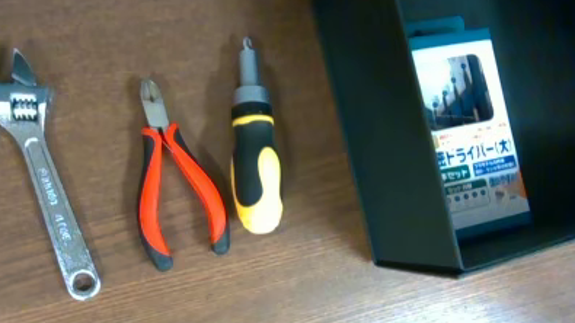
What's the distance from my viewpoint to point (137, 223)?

around 10.6 inches

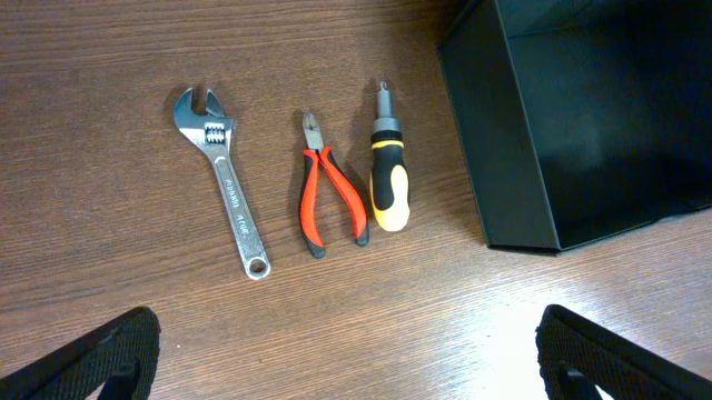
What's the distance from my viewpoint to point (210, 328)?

around 10.4 inches

